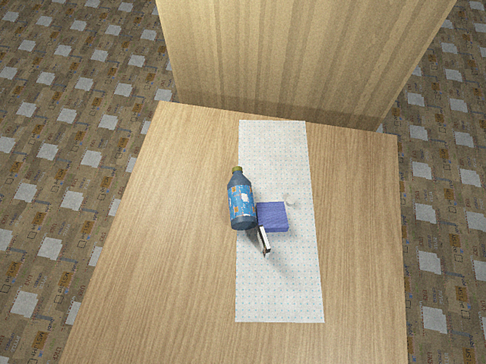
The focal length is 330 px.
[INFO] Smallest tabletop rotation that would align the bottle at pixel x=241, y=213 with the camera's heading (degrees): 8
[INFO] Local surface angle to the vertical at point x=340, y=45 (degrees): 0
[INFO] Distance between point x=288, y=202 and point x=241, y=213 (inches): 6
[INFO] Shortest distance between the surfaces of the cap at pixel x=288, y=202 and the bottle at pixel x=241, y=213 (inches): 4
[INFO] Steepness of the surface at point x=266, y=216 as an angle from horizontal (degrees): 22
